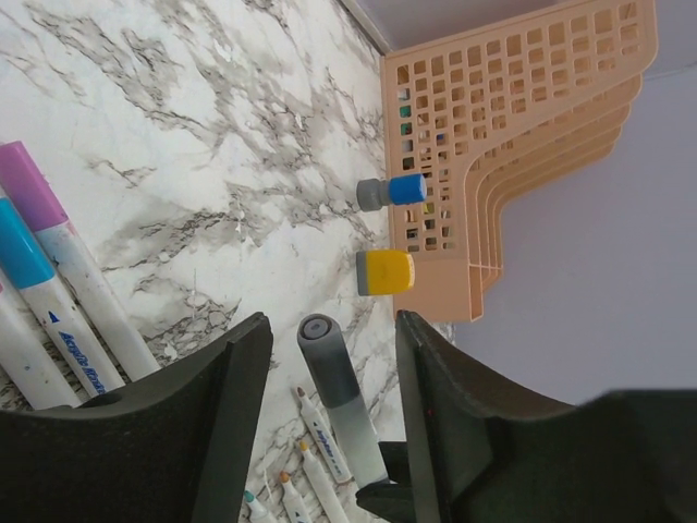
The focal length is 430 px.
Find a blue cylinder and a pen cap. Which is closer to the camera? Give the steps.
Blue cylinder: pixel (407, 190), depth ≈ 40.6 cm
Pen cap: pixel (320, 340), depth ≈ 11.9 cm
Depths: 11.9 < 40.6
Closer: pen cap
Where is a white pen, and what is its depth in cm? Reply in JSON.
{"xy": [23, 182], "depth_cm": 14.7}
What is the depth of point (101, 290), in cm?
16.8
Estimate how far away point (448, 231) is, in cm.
47.5
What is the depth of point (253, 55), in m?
0.29
